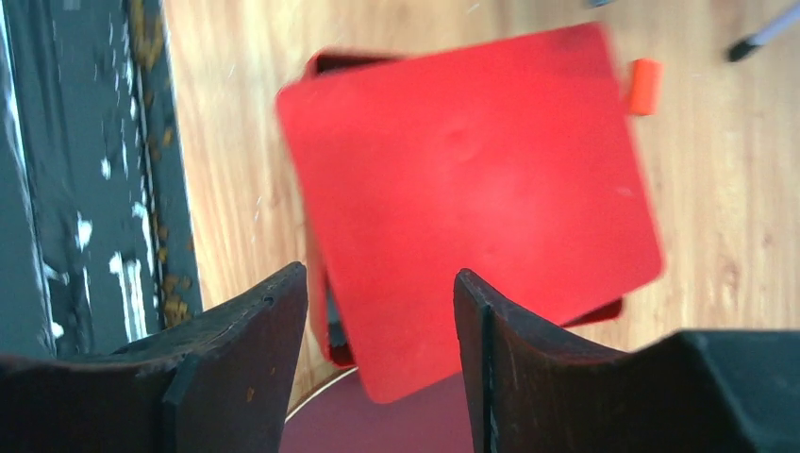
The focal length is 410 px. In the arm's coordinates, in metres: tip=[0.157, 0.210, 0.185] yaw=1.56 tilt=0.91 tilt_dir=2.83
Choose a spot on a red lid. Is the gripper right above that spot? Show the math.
Red lid: pixel (462, 146)
Going straight down, the gripper lands at: (331, 253)
Gap right in the image ~ 0.088 m
Gap up in the image ~ 0.067 m
Image right, in the arm's axes = (cos(yaw), sin(yaw)) = (cos(1.56), sin(1.56)) = (0.011, 1.000)
Image up, in the arm's axes = (-sin(yaw), cos(yaw)) = (-1.000, 0.011)
Move = gap right * image right + gap up * image up = 0.088 * (0.011, 1.000) + 0.067 * (-1.000, 0.011) = (-0.066, 0.089) m
New position = tip + move = (0.157, 0.210) + (-0.066, 0.089) = (0.091, 0.299) m
Length of the move = sqrt((-0.066)**2 + 0.089**2) = 0.111 m
Lined up (within 0.02 m)? 0.111 >= 0.02, so no
